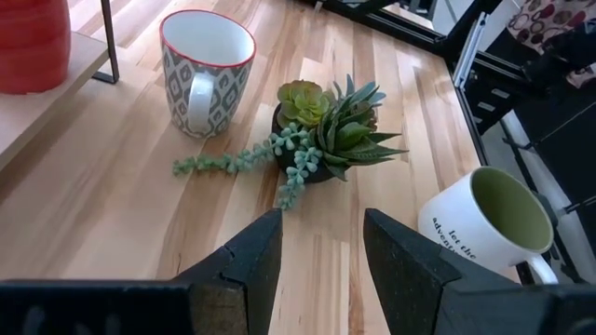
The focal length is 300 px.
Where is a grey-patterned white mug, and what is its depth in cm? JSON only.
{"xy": [208, 45], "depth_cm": 30.7}
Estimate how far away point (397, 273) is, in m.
0.079
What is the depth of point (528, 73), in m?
0.712
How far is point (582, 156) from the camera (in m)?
1.999
